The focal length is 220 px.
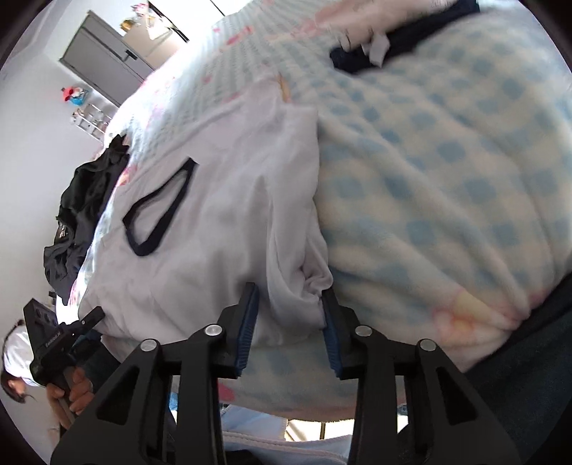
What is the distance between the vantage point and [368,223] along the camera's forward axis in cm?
11.3

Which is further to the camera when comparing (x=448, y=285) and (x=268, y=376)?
(x=268, y=376)

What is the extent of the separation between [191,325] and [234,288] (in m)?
0.056

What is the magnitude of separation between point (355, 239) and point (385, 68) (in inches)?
7.23

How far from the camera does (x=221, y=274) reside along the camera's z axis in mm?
134

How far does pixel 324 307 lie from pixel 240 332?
40 mm

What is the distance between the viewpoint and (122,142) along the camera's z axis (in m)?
0.638

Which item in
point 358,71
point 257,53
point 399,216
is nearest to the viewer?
point 399,216

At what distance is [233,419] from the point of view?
0.769 feet

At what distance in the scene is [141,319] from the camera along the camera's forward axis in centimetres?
17.1

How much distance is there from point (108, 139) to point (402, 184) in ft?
5.266

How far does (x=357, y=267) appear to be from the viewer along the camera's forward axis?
0.365 ft

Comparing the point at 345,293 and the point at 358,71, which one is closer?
the point at 345,293

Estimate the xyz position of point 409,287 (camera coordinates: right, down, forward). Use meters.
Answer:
(0.064, 0.027, 0.096)

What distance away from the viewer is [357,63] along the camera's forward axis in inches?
6.66

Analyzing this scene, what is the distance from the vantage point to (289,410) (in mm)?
114

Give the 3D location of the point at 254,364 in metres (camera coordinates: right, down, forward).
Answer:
(-0.020, 0.085, 0.126)

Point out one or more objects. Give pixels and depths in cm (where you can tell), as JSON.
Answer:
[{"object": "dark neckband", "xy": [159, 209]}, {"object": "blue-checked blanket", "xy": [447, 186], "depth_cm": 9.7}]
